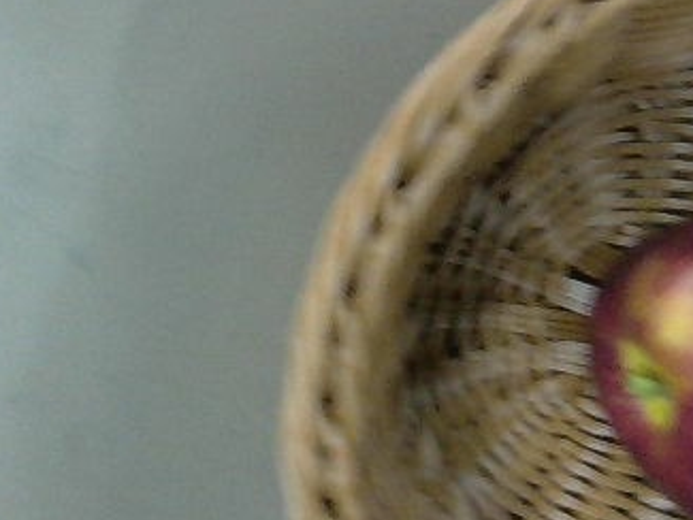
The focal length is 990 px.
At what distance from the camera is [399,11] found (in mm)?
265

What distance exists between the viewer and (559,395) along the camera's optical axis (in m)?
0.284

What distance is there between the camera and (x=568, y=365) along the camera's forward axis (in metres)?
0.282

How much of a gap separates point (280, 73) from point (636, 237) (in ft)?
0.347

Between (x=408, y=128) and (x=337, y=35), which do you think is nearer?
(x=408, y=128)

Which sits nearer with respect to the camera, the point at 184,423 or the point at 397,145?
the point at 397,145

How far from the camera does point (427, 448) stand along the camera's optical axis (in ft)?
0.933

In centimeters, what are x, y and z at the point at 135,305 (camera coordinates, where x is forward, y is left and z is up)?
(28.1, 6.0, -1.3)

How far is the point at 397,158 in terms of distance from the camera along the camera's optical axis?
0.672 ft

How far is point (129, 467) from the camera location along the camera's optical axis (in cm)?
29.5

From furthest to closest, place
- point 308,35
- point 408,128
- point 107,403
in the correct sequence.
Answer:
1. point 107,403
2. point 308,35
3. point 408,128

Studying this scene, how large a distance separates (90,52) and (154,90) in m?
0.020

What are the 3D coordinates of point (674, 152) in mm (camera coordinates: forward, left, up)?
(271, -87, 29)

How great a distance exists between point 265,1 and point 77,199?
75mm

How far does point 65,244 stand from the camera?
0.274 metres

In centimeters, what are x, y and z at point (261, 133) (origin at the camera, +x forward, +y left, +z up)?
(27.0, 2.3, 3.5)

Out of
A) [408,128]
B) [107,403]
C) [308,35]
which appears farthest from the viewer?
[107,403]

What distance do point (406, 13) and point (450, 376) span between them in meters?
0.100

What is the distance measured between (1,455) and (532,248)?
0.540 ft

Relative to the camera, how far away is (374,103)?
271mm

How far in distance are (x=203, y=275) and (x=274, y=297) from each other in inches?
0.83

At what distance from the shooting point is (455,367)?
11.05 inches

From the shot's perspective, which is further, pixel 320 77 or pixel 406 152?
pixel 320 77
